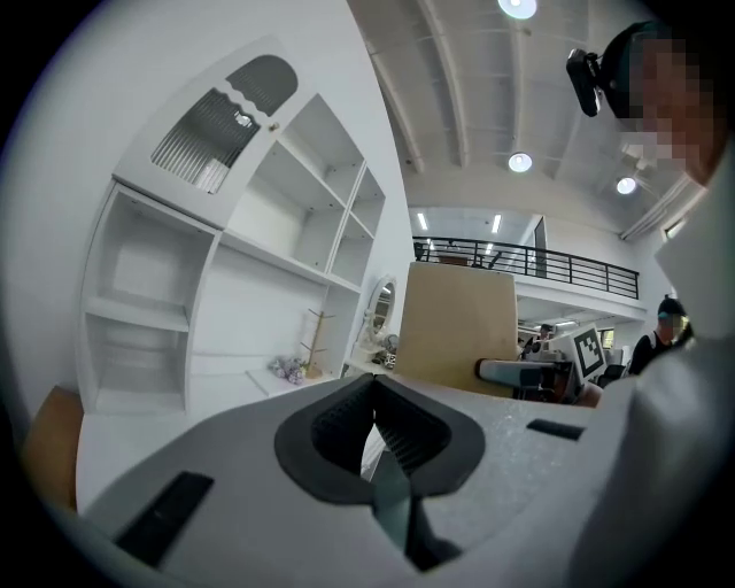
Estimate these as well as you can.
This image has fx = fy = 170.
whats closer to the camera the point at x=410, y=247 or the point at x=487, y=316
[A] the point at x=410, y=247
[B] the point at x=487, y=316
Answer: B
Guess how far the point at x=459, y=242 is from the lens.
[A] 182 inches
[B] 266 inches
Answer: A
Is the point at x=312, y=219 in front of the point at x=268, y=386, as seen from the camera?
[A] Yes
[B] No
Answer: B
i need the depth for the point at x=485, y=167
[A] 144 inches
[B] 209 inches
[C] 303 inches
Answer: A
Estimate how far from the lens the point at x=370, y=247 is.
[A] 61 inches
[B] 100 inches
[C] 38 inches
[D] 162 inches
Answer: C
